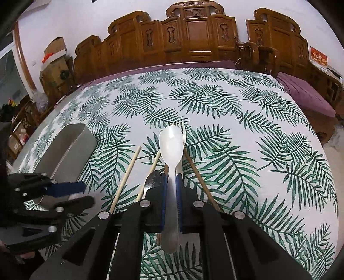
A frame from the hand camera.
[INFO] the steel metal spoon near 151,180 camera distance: 17.5 centimetres
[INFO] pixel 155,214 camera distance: 7.3 centimetres
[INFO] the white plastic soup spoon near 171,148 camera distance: 16.4 centimetres
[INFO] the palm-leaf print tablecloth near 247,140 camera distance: 21.3 centimetres
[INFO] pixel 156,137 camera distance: 25.5 centimetres
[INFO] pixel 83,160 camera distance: 23.6 centimetres
